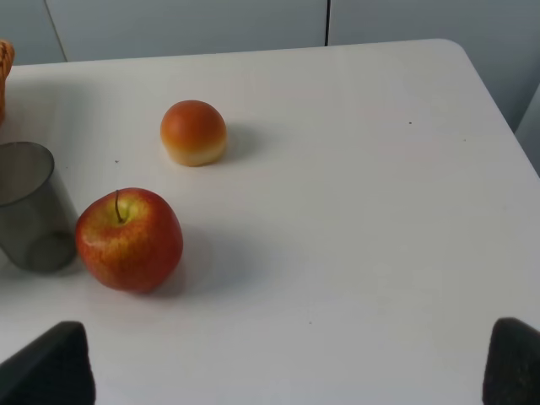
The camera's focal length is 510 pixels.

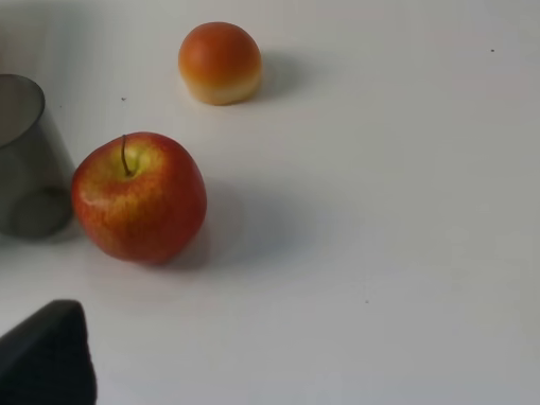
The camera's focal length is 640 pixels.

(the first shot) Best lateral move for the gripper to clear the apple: right.
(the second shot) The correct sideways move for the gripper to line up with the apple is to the left.
